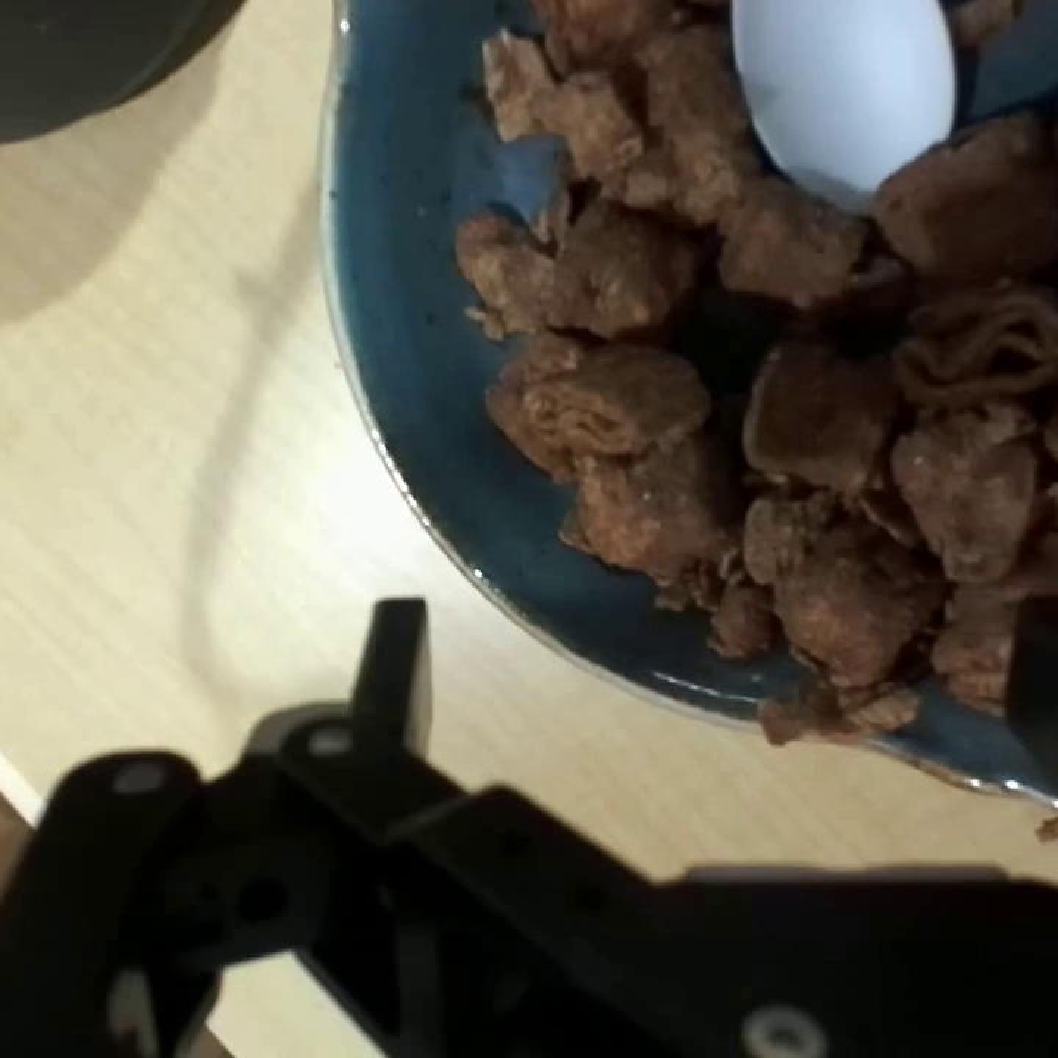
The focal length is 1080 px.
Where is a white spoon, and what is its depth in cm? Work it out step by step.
Pixel: (847, 60)
Edge pixels: (751, 107), (954, 107)
Apparent span = 954 - 751 = 203 px
Real span ≈ 3.4 cm
Distance from the camera = focal length * real span / apparent span = 1080 * 3.4 / 203 = 18.1 cm
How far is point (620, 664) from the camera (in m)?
0.222
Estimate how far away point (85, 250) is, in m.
0.282
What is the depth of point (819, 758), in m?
0.248
